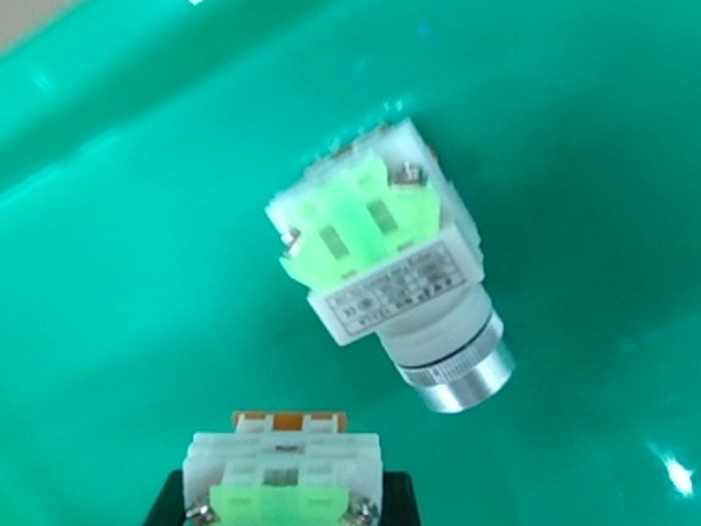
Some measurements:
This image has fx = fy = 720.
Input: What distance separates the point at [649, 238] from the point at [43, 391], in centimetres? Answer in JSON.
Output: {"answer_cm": 17.3}
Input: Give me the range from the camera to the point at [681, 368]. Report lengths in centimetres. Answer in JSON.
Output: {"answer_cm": 19.0}
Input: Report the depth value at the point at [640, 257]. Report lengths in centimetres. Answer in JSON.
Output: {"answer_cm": 17.8}
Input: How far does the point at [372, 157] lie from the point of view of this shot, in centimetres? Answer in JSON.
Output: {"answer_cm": 14.8}
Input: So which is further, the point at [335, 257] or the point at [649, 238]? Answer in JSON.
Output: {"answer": "point at [649, 238]"}
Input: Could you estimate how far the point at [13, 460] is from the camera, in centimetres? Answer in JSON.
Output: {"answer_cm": 22.4}
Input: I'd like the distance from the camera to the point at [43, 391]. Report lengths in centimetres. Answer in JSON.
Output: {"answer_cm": 21.2}
